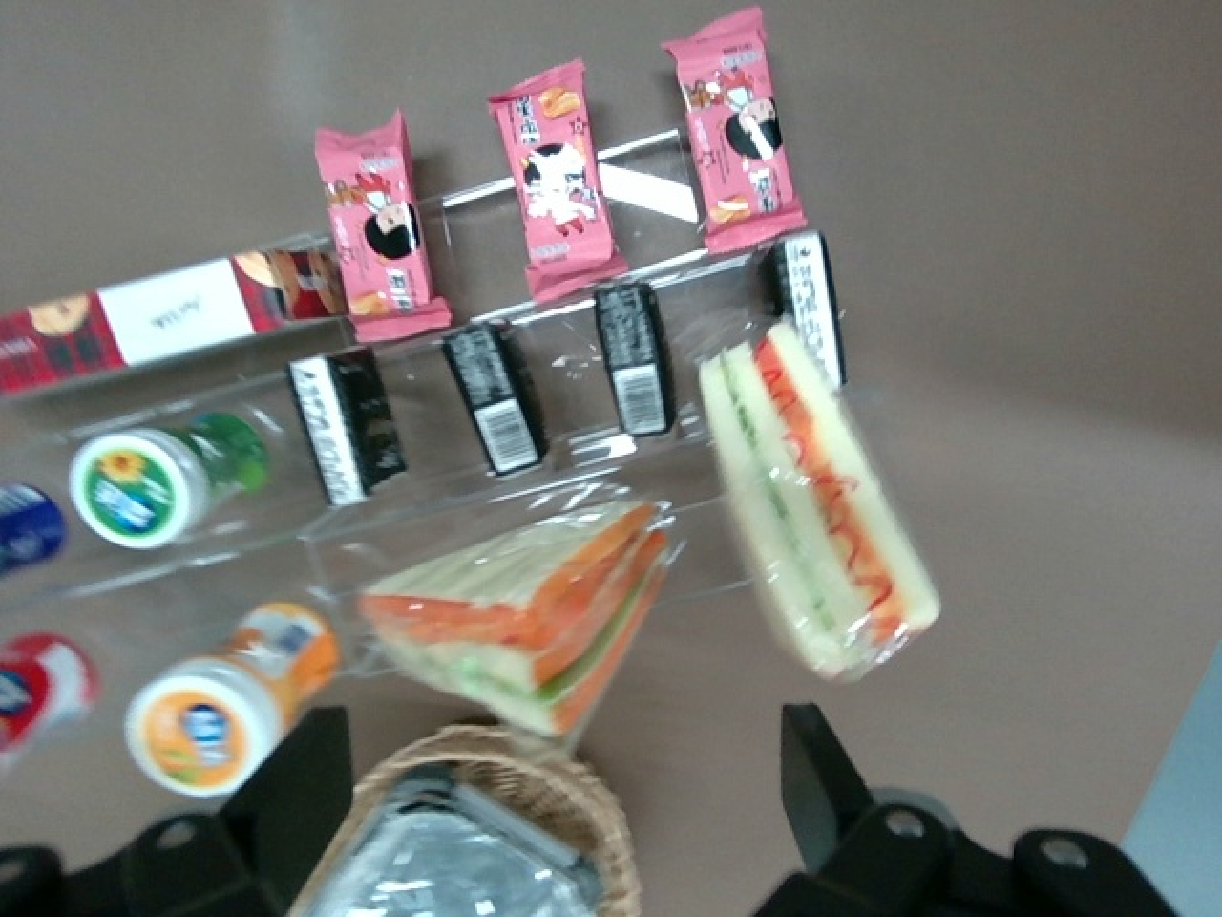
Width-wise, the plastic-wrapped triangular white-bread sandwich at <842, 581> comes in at 5.7 cm.
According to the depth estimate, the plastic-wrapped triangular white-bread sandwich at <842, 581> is 26.3 cm from the camera.
